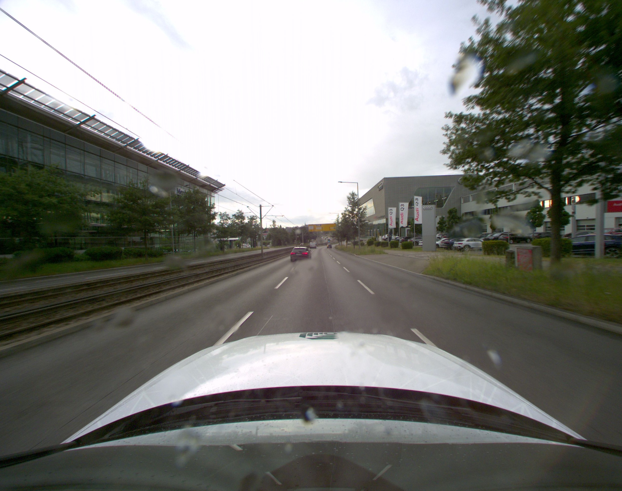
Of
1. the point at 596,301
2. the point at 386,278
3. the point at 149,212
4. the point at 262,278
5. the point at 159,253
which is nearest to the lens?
the point at 596,301

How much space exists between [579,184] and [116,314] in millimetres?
10934

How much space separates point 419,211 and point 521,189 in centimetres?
2734

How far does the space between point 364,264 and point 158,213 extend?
27.3 metres

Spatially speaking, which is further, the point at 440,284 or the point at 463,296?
the point at 440,284

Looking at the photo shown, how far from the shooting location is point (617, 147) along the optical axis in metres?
4.60

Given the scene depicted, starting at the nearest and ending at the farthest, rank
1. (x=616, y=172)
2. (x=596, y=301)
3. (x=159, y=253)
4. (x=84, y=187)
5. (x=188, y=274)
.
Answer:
(x=596, y=301), (x=616, y=172), (x=188, y=274), (x=84, y=187), (x=159, y=253)

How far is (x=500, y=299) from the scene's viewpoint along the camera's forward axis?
6.17 metres

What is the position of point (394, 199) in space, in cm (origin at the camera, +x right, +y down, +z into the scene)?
(2477, -1382, 7278)

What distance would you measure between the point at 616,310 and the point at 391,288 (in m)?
4.80

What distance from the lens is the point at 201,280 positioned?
36.0 ft

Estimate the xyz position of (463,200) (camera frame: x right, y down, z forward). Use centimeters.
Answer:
(4598, -1342, 7203)

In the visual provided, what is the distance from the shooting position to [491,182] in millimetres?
7782

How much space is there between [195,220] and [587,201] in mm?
43144

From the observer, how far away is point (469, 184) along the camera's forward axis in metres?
7.78

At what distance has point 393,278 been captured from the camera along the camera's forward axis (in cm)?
1026

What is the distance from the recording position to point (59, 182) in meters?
19.0

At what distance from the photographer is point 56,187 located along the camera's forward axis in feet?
63.0

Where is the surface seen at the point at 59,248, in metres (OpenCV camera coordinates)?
(-28.55, 0.54, 26.00)

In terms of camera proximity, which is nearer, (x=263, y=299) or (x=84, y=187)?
(x=263, y=299)

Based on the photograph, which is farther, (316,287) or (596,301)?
(316,287)

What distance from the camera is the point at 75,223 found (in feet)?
65.0

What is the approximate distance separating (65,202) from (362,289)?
24670mm
